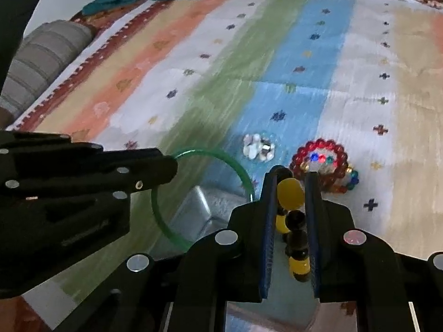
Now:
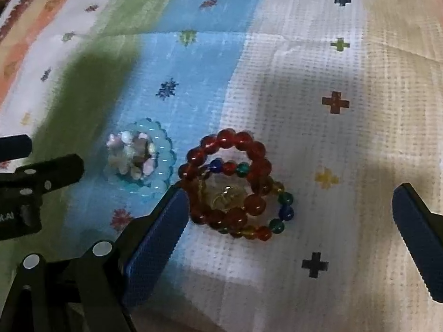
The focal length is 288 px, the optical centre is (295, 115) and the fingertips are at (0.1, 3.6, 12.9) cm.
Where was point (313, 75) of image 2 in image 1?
[368, 115]
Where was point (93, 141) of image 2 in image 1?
[224, 140]
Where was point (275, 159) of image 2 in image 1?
[348, 155]
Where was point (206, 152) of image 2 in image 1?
[308, 149]
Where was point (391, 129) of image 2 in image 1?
[410, 145]
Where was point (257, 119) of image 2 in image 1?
[338, 136]
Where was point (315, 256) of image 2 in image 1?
[370, 201]
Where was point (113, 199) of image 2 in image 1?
[245, 170]
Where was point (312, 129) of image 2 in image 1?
[367, 142]
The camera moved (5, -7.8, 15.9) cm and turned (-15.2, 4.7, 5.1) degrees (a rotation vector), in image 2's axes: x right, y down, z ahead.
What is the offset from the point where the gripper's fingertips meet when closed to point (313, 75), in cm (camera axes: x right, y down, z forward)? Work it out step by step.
Match in image 1: (368, 115)
Lens distortion: small
With the camera's turn undone = (368, 115) rotated by (15.2, -4.7, -5.1) degrees = (342, 32)
Disparity in y = 32 - 75 = -43 px
Pixels from centre = 32 - 115 = -83 px
Depth = (focal length · move down - pixels from centre · move ahead) / disparity = (288 · (-7.8) - (-83) · 15.9) / (-43) = (-2246.4 - (-1319.7)) / (-43) = -926.7 / (-43) = 21.6 cm
Right of the camera = (x - centre x) · depth / focal length = (313 - 295) · 21.6 / 288 = 1.4 cm
Down from the camera = (y - centre y) · depth / focal length = (75 - 115) · 21.6 / 288 = -3.0 cm
Offset = (right, down, depth) - fingertips = (1.4, -3.0, 21.6) - (0.1, 3.6, 12.9) = (1.3, -6.6, 8.7) cm
Between the fingers? no
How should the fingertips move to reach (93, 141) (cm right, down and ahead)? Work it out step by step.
Match in image 1: (224, 140)
Lens distortion: too large to triangulate
Depth by eye ≈ 20.2 cm
Right of the camera ≈ -17.4 cm
Down from the camera ≈ 2.3 cm
Offset = (right, down, depth) - fingertips = (-17.4, 2.3, 20.2) - (0.1, 3.6, 12.9) = (-17.5, -1.3, 7.3) cm
Between the fingers? no
